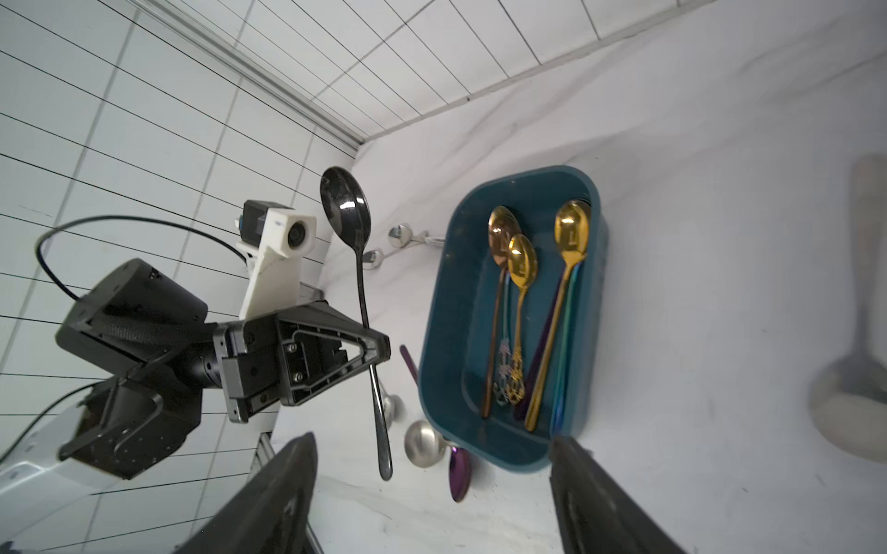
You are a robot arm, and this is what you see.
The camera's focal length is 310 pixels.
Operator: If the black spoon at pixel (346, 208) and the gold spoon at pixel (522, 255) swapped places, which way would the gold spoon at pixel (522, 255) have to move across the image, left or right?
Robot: left
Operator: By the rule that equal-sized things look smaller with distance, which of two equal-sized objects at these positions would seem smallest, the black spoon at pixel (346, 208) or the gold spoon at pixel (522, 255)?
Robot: the gold spoon
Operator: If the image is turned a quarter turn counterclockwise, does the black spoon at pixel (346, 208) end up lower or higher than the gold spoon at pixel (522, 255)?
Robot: lower
